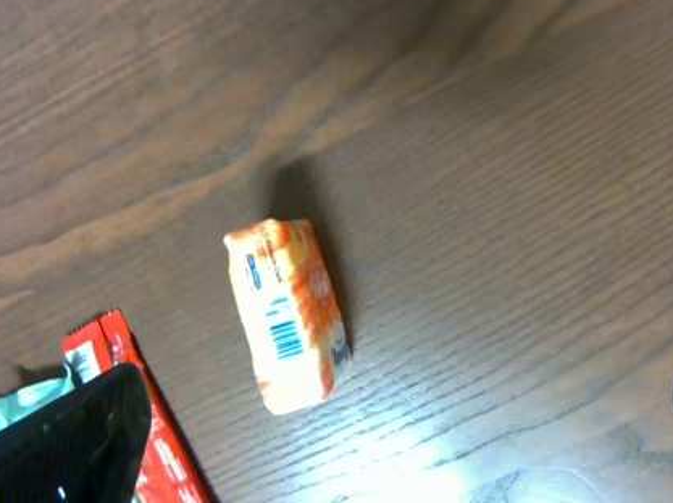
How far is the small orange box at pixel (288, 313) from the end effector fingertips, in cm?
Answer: 11.7
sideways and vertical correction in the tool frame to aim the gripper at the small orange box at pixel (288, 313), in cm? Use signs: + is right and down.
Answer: [-4.4, 5.0]
